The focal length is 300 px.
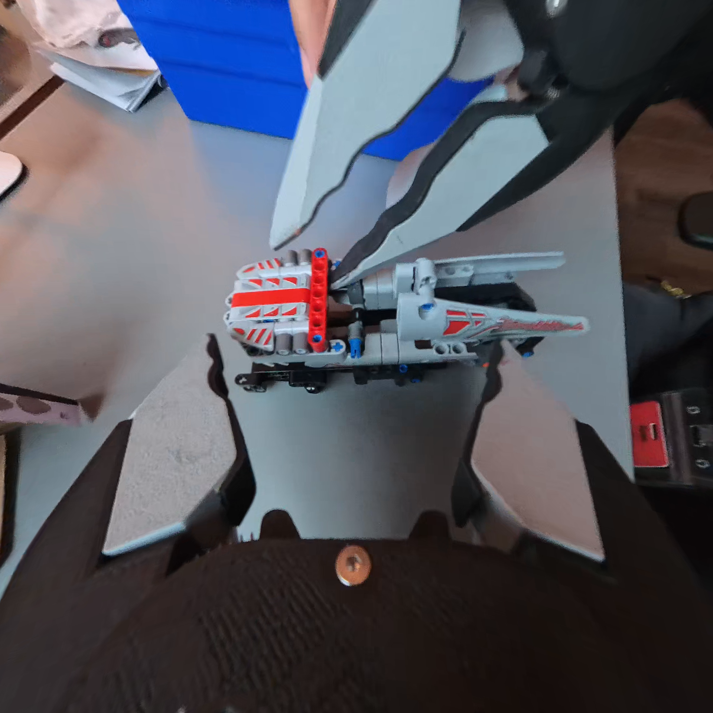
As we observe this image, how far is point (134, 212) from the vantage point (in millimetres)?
260

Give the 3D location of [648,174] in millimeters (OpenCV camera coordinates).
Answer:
(1215, -756, 1245)

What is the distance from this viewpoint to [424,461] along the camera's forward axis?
18.2 centimetres

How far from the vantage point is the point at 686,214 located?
31.6 cm

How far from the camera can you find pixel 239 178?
0.901 feet

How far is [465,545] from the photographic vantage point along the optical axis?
0.172 ft

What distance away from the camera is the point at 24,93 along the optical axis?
325 millimetres

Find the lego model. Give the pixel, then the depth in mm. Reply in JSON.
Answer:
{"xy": [386, 320], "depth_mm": 156}

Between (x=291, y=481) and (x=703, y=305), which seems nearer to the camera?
(x=291, y=481)

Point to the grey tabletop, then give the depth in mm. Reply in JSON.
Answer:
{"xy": [135, 238], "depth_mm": 249}

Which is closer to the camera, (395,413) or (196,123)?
(395,413)

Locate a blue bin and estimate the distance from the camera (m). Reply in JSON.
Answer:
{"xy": [231, 66], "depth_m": 0.246}

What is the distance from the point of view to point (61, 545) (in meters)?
0.056

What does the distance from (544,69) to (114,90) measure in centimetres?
41.1

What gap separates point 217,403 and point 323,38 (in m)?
0.126

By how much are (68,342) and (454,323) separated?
0.261 metres

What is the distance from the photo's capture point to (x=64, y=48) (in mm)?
312

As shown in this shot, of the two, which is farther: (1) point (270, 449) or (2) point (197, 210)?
(2) point (197, 210)

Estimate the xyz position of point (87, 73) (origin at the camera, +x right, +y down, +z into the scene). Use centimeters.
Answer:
(-27.7, -29.2, 30.8)

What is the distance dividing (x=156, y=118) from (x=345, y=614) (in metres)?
0.437
